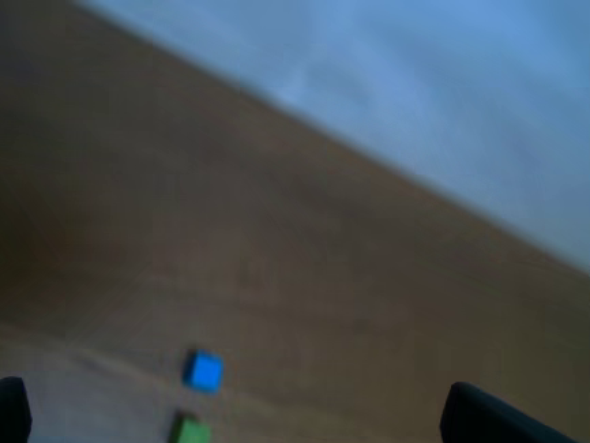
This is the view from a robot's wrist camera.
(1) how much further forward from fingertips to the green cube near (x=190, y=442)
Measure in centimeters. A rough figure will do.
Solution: 20 cm
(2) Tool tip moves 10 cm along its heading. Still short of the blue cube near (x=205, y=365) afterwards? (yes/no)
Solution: Yes
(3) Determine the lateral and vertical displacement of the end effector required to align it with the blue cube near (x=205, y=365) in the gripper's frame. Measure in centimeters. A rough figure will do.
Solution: Left by 4 cm, down by 21 cm
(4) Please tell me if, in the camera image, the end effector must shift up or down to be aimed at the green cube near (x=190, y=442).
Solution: Down
